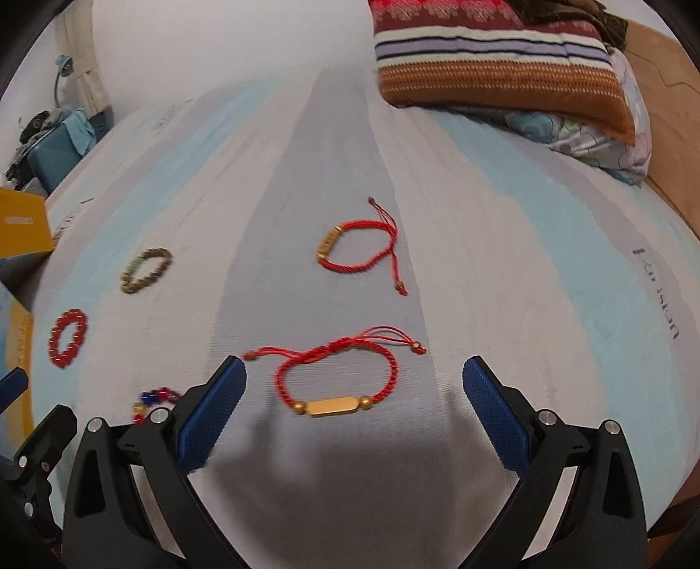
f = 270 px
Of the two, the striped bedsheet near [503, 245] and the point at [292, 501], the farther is the striped bedsheet near [503, 245].
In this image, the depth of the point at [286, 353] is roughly 16.3 cm.
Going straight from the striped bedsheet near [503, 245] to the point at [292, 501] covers 25.9 cm.
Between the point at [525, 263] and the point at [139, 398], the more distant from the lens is the point at [525, 263].
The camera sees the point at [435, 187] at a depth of 28.8 cm.
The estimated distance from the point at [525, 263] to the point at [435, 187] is 13.6 cm.
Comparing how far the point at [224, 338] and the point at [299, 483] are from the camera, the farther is the point at [224, 338].
